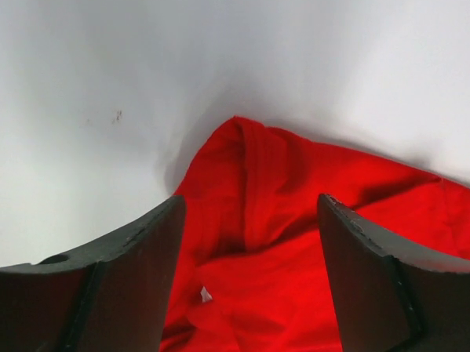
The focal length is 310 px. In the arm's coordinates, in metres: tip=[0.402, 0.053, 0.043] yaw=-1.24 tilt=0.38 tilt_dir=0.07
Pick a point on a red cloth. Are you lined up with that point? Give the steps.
Red cloth: pixel (267, 273)
Going straight down, the gripper lands at: (242, 174)
Offset right in the image ≈ 0.015 m
Offset up in the image ≈ -0.079 m
Image right, in the arm's axes = (cos(yaw), sin(yaw)) = (cos(-1.24), sin(-1.24)) = (0.325, -0.946)
Image up, in the arm's axes = (-sin(yaw), cos(yaw)) = (0.946, 0.325)
Move = offset right × image right + offset up × image up = 0.015 × (0.325, -0.946) + (-0.079) × (0.946, 0.325) = (-0.070, -0.040) m
Target = tip + move = (0.402, 0.053) + (-0.070, -0.040) = (0.332, 0.013) m
Distance to move = √((-0.070)² + (-0.040)²) = 0.081 m
Lined up (within 0.02 m)? 0.081 ≥ 0.02, so no
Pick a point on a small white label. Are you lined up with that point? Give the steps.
Small white label: pixel (205, 294)
Going straight down, the gripper lands at: (242, 174)
Offset right in the image ≈ -0.029 m
Offset up in the image ≈ -0.105 m
Image right, in the arm's axes = (cos(yaw), sin(yaw)) = (cos(-1.24), sin(-1.24)) = (0.325, -0.946)
Image up, in the arm's axes = (-sin(yaw), cos(yaw)) = (0.946, 0.325)
Move = offset right × image right + offset up × image up = -0.029 × (0.325, -0.946) + (-0.105) × (0.946, 0.325) = (-0.109, -0.007) m
Target = tip + move = (0.402, 0.053) + (-0.109, -0.007) = (0.293, 0.046) m
Distance to move = √((-0.109)² + (-0.007)²) = 0.109 m
Lined up (within 0.02 m)? 0.109 ≥ 0.02, so no
